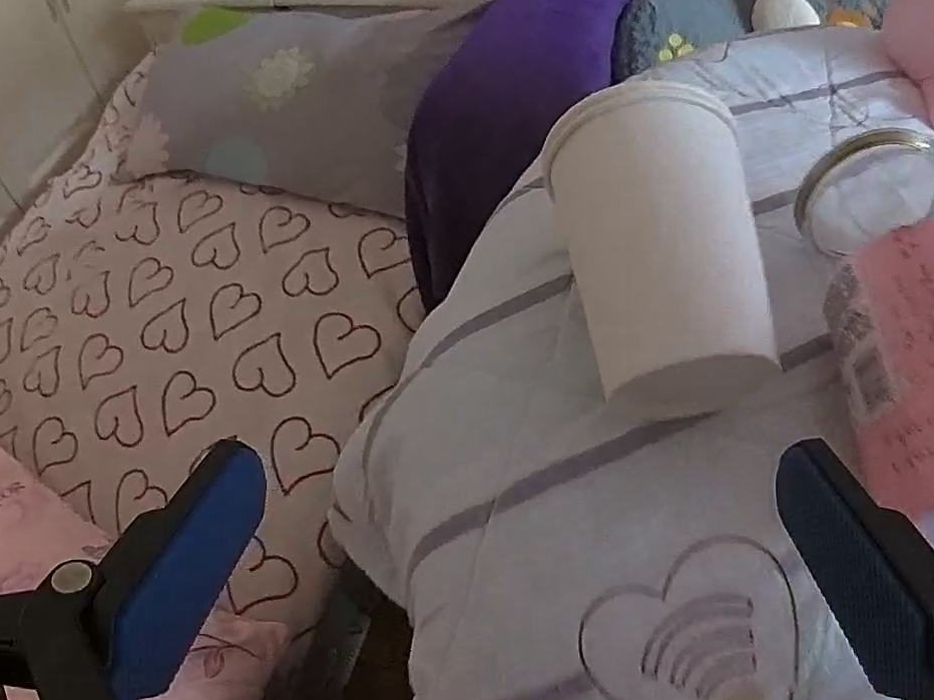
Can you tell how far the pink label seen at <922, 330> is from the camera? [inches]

5.8 in.

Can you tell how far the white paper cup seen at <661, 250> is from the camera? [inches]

6.7 in.

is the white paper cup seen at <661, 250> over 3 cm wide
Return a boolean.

True

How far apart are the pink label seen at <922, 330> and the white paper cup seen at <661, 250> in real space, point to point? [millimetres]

81 mm.

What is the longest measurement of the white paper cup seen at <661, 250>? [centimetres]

10.6 cm.

